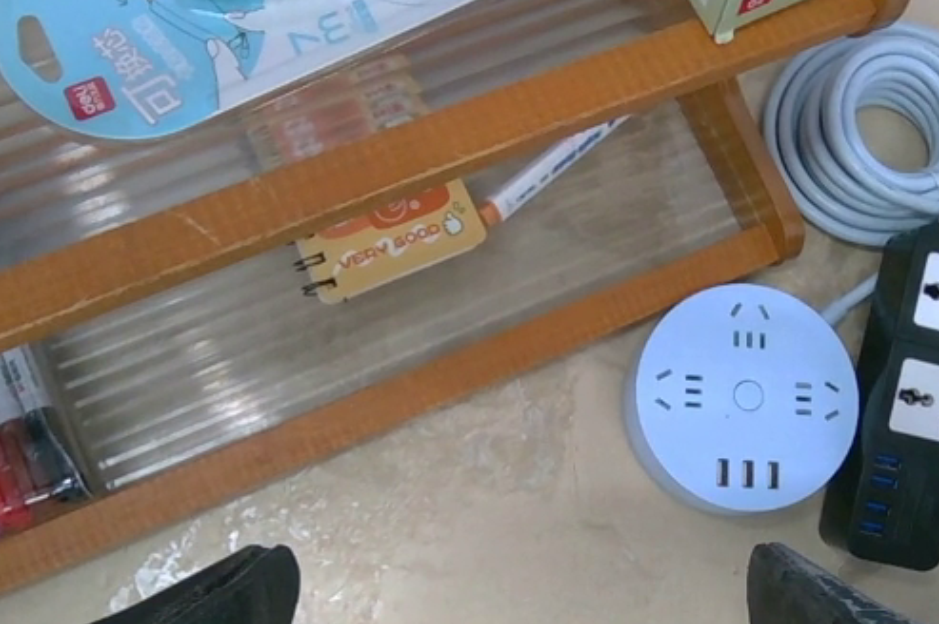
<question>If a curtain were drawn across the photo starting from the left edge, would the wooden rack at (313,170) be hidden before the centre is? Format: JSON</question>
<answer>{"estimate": "yes"}</answer>
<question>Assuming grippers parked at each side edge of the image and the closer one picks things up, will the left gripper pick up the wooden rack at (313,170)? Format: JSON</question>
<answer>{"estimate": "yes"}</answer>
